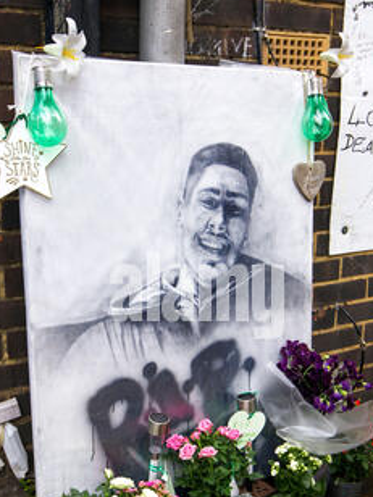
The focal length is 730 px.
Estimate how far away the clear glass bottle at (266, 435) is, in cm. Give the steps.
Edge pixels: (243, 392), (265, 478)
Real size: about 37.5 cm
Apparent size = sqrt((265 - 243)^2 + (478 - 392)^2) = 89 px
Depth = focal length * real size / apparent size = 730 * 37.5 / 89 = 307.6 cm
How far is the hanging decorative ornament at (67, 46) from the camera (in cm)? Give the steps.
Edge pixels: (83, 31), (51, 70)
Real size: about 16.1 cm
Apparent size = sqrt((83 - 51)^2 + (70 - 31)^2) = 50 px
Depth = focal length * real size / apparent size = 730 * 16.1 / 50 = 235.1 cm
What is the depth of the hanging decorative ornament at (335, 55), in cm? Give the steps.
Edge pixels: (343, 32), (333, 78)
Real size: about 19.4 cm
Apparent size = sqrt((343 - 333)^2 + (78 - 32)^2) = 47 px
Depth = focal length * real size / apparent size = 730 * 19.4 / 47 = 301.3 cm
